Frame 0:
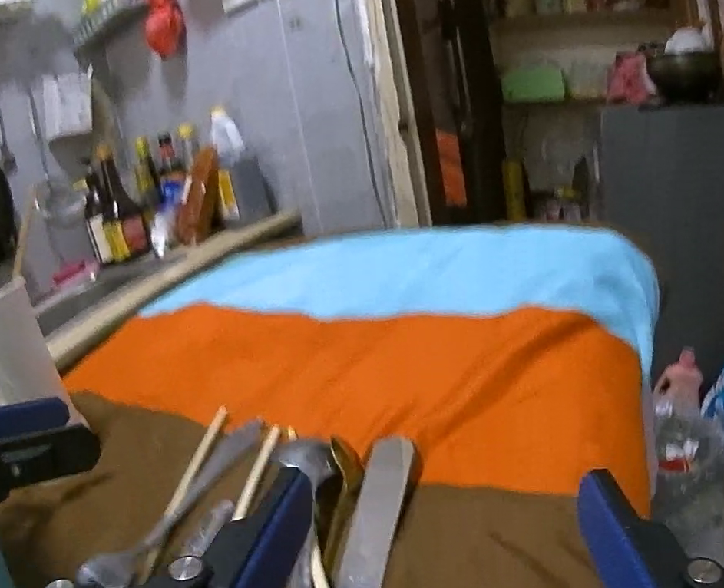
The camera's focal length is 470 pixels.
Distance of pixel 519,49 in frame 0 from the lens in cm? 176.4 cm.
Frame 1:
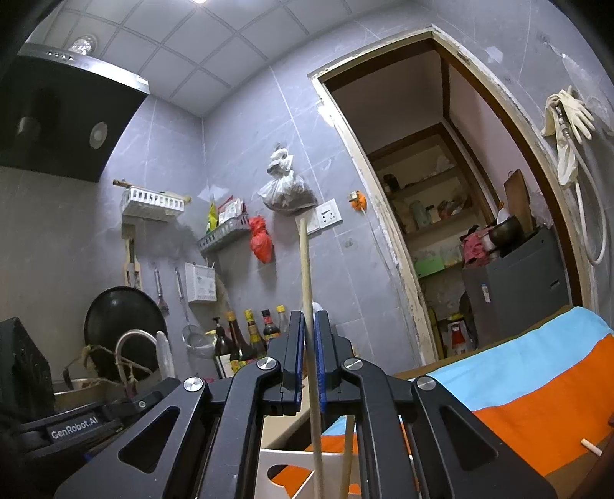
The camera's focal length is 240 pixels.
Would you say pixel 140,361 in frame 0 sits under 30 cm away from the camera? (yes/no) No.
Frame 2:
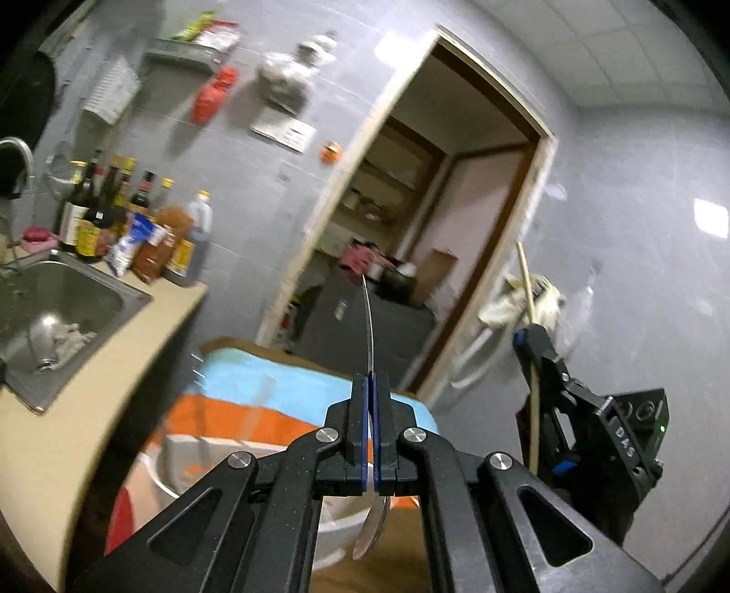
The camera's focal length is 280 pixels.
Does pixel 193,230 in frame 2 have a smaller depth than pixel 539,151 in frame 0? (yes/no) Yes.
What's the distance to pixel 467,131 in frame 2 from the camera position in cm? 176.6 cm.
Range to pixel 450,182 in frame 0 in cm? 151.6 cm.
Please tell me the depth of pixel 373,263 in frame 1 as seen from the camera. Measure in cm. 76.0 cm.
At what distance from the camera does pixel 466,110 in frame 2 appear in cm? 152.6 cm.
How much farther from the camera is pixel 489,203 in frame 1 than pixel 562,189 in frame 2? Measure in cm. 49.9 cm.
